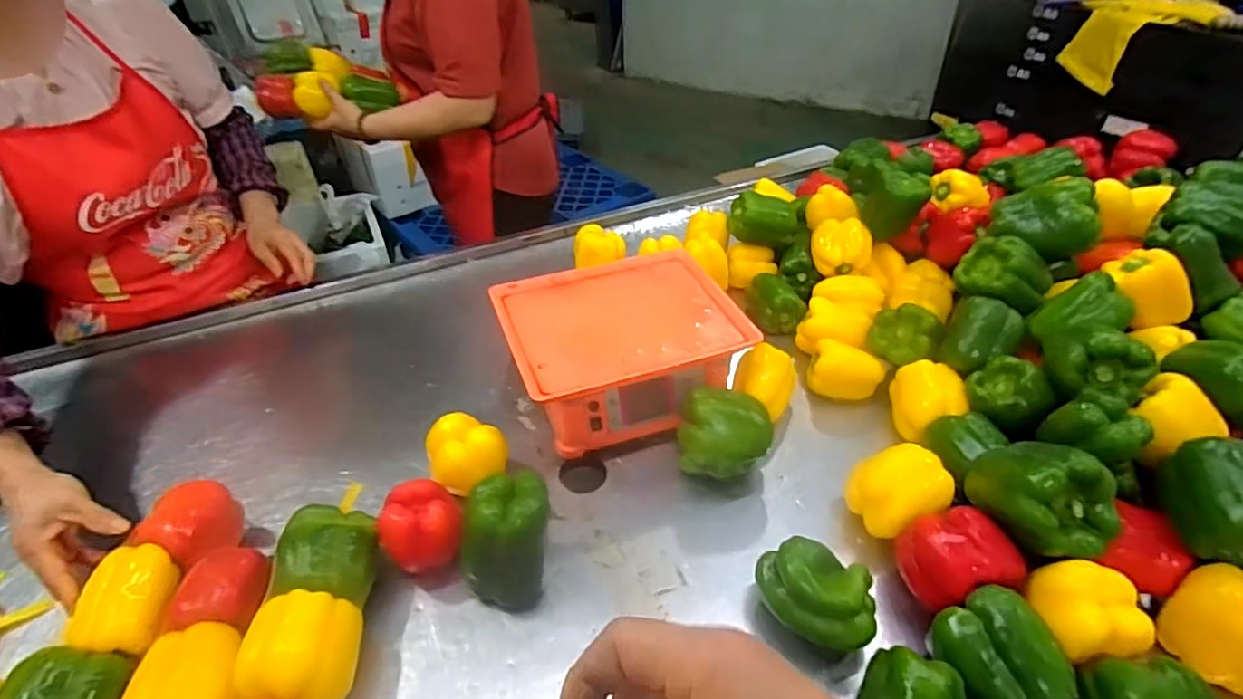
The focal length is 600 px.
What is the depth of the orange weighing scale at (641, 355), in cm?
81.7
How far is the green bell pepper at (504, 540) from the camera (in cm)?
60.1
